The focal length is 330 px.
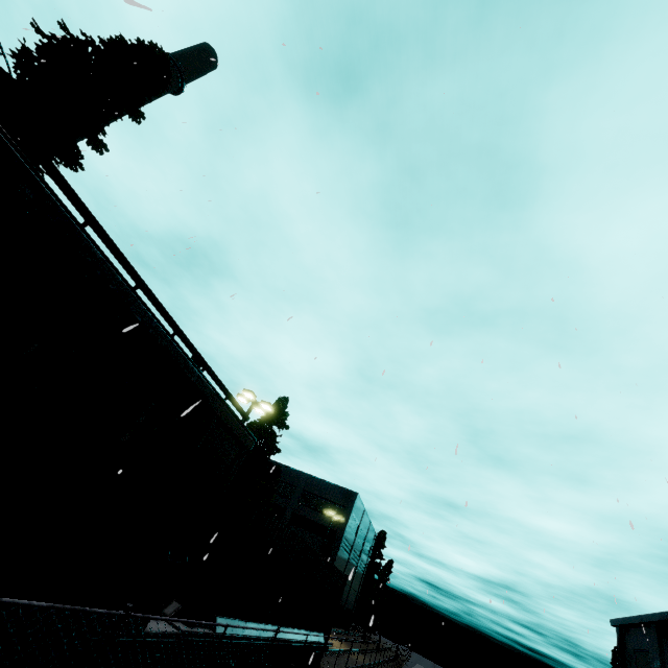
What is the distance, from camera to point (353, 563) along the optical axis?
174ft

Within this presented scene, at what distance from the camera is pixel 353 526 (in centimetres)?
4984

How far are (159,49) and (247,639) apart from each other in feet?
70.5

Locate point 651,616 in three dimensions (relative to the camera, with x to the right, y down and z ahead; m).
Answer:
(36.28, 32.23, 38.12)

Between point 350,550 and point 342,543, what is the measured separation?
19.0ft

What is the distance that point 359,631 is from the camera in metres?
68.8

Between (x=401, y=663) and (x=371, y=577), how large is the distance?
98.6ft

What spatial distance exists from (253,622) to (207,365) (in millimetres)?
7834

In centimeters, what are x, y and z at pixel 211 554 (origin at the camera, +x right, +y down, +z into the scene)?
(-282, 508, 769)

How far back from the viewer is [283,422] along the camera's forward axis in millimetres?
29203

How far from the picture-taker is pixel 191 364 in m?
5.15

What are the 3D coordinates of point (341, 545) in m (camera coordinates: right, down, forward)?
(1.05, 28.28, 44.69)

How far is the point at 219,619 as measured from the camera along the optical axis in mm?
7680

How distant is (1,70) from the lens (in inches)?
431

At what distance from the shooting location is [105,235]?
4.22 meters

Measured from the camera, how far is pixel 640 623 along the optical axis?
40.4m

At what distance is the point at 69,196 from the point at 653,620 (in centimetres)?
6176
